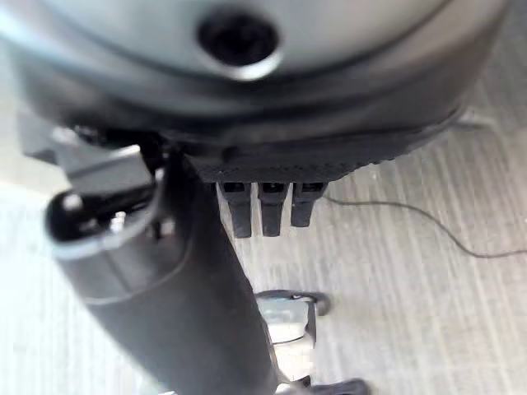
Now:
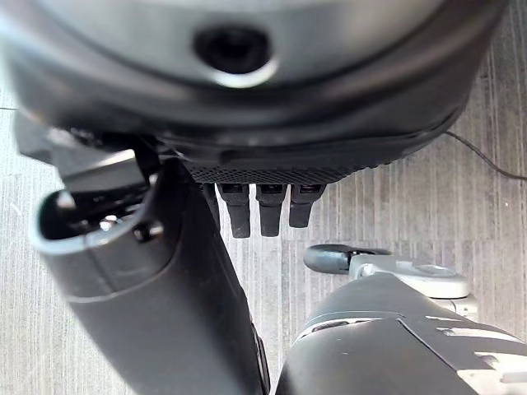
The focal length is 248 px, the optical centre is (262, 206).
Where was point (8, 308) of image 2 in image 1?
out of view
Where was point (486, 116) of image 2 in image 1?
hidden
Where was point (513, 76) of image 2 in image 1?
hidden
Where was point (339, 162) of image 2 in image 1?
on the gripper
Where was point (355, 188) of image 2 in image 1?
hidden
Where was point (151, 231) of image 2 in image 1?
moved
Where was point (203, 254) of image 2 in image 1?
on the gripper
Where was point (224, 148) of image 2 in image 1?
on the gripper
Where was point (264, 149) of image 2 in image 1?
on the gripper
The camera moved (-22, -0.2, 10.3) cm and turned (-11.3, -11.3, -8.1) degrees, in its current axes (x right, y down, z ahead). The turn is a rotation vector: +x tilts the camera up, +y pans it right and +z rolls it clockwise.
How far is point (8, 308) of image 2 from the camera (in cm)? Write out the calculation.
In image 1: out of view, so can't triangulate
Depth by eye ≈ 76.1 cm
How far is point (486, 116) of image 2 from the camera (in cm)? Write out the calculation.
In image 1: hidden, so can't triangulate
Depth by eye ≈ 56.2 cm
